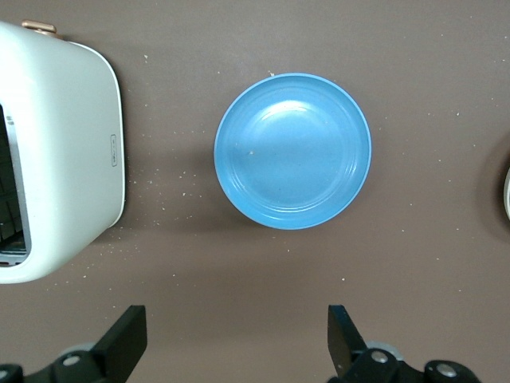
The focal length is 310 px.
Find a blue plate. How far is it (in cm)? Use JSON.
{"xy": [292, 152], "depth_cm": 40.6}
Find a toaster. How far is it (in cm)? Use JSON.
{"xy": [60, 152], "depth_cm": 26.0}
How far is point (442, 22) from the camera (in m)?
0.376
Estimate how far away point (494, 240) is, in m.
0.464
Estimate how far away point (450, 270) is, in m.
0.476
